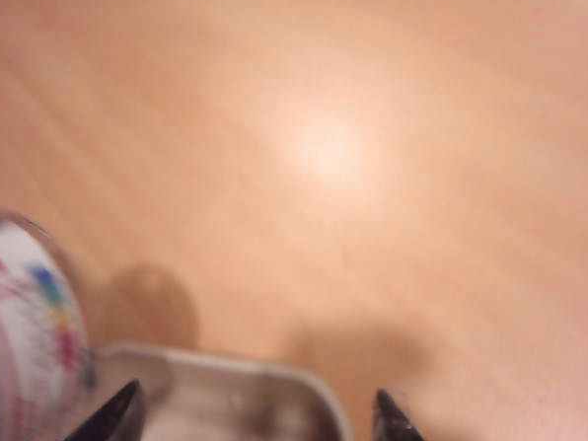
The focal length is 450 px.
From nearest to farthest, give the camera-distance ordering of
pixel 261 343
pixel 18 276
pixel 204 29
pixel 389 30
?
pixel 18 276 → pixel 261 343 → pixel 389 30 → pixel 204 29

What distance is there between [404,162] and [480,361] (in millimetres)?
137

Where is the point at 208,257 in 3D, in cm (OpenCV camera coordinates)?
(-6.5, 2.8, 34.3)

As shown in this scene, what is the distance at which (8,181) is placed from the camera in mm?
479

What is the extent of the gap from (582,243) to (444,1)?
0.697ft

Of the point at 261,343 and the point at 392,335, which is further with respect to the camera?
the point at 261,343

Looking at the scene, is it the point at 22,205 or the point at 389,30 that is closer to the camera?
the point at 389,30

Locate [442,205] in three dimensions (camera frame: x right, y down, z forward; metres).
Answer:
(0.096, -0.010, 0.288)

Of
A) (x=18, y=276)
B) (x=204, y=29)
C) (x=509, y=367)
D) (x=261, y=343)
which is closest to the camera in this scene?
(x=18, y=276)

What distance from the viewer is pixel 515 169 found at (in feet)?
0.916

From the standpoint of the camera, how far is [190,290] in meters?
0.337

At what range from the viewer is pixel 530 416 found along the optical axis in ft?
0.752

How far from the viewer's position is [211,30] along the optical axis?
0.446m

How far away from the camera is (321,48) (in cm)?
38.1

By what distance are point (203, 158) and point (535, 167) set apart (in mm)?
251

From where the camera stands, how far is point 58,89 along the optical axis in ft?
1.676

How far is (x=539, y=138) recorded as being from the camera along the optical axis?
0.281 meters

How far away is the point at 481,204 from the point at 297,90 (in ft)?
0.584

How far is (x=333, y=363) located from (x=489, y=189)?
0.476ft

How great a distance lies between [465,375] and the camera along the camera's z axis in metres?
0.247

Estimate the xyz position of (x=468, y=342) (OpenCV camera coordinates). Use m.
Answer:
(0.098, 0.069, 0.253)

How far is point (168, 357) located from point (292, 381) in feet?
0.259
